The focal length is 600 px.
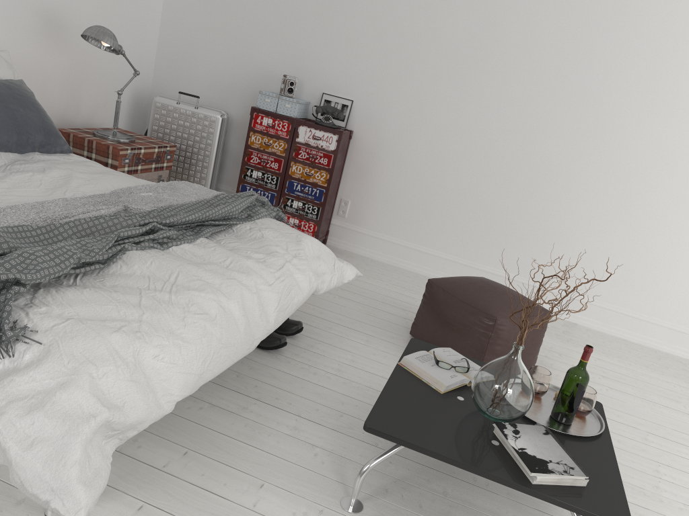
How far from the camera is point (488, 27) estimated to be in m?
4.20

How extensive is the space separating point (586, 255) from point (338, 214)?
1898mm

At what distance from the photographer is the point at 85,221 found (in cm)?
215

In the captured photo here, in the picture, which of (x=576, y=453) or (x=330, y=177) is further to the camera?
(x=330, y=177)

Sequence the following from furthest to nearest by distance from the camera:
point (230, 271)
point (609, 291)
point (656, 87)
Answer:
point (609, 291) → point (656, 87) → point (230, 271)

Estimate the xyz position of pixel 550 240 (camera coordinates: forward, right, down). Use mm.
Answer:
(4379, 1508, -131)

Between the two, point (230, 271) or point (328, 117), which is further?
point (328, 117)

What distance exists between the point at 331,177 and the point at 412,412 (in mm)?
2735

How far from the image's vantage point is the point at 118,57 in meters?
4.57

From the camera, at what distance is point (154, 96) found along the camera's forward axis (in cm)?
507

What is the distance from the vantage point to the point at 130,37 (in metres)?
4.62

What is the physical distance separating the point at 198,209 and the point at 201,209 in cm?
2

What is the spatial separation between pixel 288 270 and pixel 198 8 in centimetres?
316

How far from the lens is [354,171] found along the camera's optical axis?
15.4ft

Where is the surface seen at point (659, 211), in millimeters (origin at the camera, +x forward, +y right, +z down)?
(4128, 2181, -324)

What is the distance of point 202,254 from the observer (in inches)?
93.9

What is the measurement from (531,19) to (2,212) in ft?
11.5

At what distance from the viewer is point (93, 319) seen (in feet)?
5.45

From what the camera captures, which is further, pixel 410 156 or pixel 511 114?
pixel 410 156

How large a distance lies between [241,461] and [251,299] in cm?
58

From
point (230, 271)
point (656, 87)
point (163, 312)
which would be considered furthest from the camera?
point (656, 87)

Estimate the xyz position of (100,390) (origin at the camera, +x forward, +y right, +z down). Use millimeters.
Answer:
(1472, -602, 326)

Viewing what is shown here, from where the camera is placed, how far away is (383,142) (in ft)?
15.0
